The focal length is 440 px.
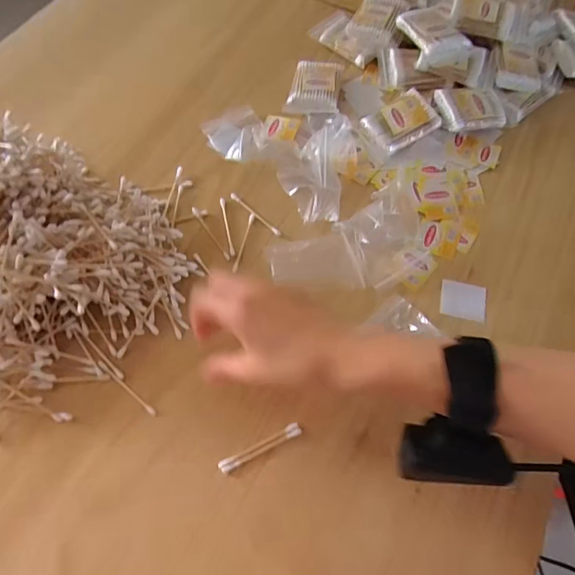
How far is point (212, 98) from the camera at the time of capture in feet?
1.790

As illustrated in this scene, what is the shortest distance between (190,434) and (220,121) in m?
0.343

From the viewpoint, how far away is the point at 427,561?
34.2cm

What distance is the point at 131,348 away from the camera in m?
0.401

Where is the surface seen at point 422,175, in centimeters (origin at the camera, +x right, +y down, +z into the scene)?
(14.7, -12.2, 48.5)

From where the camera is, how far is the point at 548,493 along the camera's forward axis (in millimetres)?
341

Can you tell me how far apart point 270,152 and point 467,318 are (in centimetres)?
26.6

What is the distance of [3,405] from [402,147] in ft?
1.516

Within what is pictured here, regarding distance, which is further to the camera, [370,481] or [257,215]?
[257,215]

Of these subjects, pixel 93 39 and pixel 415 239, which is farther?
pixel 93 39

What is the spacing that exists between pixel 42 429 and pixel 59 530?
79 millimetres

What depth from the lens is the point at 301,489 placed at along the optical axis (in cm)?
36.0

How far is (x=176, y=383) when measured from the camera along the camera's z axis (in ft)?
1.284

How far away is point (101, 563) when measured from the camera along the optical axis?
0.336m

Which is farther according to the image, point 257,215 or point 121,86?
point 121,86

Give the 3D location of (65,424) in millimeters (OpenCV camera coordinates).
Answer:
(-186, 115, 373)

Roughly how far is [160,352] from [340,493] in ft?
0.643

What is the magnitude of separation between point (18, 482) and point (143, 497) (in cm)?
9.9

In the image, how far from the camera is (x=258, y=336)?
0.297 m

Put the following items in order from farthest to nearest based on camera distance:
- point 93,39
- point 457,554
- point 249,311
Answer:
1. point 93,39
2. point 457,554
3. point 249,311

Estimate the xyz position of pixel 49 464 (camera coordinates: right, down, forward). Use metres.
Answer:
(-0.193, 0.143, 0.360)

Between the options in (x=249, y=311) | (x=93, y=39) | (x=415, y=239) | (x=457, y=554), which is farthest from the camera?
(x=93, y=39)

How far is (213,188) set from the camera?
1.574 ft
